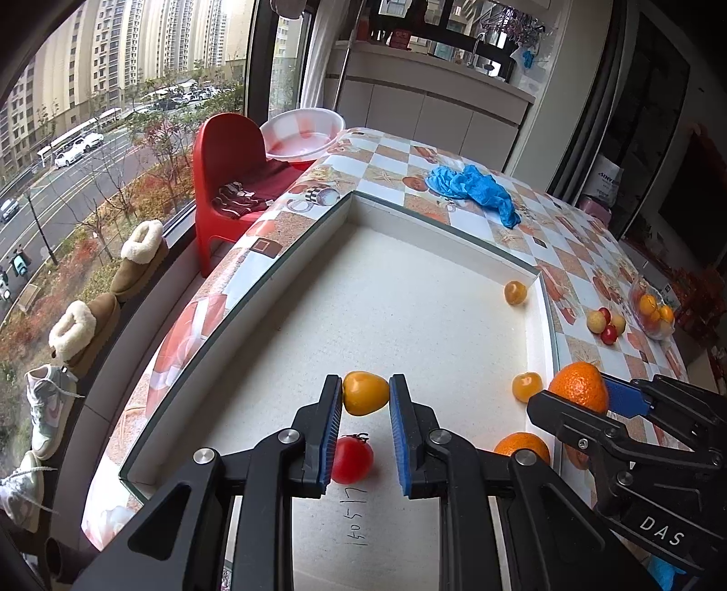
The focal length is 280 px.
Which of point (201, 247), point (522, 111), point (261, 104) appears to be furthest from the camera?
point (522, 111)

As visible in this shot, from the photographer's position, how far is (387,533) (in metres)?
0.110

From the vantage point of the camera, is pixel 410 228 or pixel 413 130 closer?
pixel 410 228

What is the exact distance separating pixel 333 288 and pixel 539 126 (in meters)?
1.617

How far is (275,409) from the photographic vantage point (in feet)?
0.476

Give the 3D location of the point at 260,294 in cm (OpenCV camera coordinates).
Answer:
(-6.7, -1.0, 16.7)

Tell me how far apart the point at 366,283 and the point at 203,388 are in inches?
5.68

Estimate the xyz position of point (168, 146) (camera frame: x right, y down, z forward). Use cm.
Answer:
(-117.4, -97.3, 113.5)

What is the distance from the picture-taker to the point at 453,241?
25.9 centimetres

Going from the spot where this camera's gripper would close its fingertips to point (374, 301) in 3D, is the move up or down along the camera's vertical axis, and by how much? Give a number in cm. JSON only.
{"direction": "up", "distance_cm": 4.2}

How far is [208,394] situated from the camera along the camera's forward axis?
0.140 m

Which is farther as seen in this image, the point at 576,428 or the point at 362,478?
the point at 362,478

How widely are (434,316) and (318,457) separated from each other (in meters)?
0.164

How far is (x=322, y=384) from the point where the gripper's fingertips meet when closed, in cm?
4.1

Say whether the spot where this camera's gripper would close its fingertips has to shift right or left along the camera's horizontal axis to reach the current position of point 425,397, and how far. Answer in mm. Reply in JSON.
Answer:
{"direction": "right", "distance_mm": 37}

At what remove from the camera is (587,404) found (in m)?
0.098

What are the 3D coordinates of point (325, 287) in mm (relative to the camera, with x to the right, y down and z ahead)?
(-32, -18, 214)

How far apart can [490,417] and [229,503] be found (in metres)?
0.164

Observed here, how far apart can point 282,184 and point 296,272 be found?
2.449ft

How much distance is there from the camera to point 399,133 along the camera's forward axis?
1390mm

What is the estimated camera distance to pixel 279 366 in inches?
6.42

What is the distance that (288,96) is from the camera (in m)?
1.286

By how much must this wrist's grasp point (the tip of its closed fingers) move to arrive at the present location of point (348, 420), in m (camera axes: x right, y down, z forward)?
(-0.010, 0.027, 0.019)

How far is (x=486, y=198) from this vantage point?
375mm

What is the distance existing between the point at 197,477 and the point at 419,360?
0.507ft

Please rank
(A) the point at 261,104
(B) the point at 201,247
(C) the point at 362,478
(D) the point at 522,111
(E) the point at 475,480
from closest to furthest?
(E) the point at 475,480 → (C) the point at 362,478 → (B) the point at 201,247 → (A) the point at 261,104 → (D) the point at 522,111

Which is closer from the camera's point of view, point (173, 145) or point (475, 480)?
point (475, 480)
